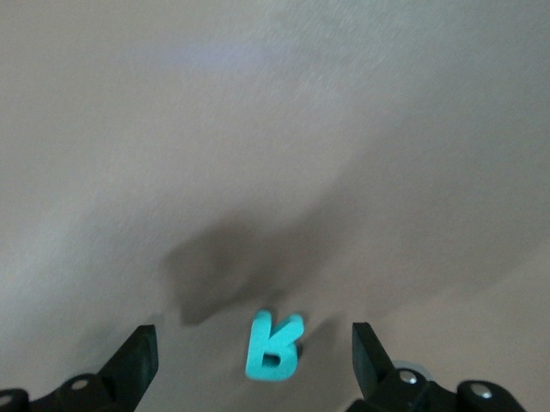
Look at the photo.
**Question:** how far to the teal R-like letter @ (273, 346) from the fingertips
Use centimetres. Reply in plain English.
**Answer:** Straight-line range from the fingertips to the teal R-like letter @ (273, 346): 1.3 cm.

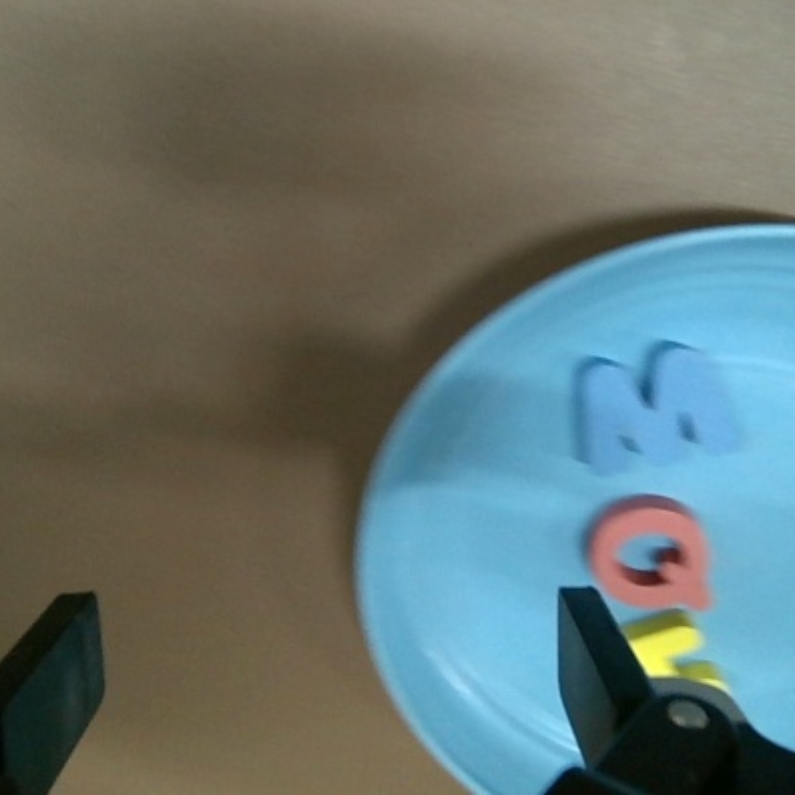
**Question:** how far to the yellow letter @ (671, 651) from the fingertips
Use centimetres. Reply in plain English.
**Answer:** Straight-line range from the fingertips to the yellow letter @ (671, 651): 11.9 cm.

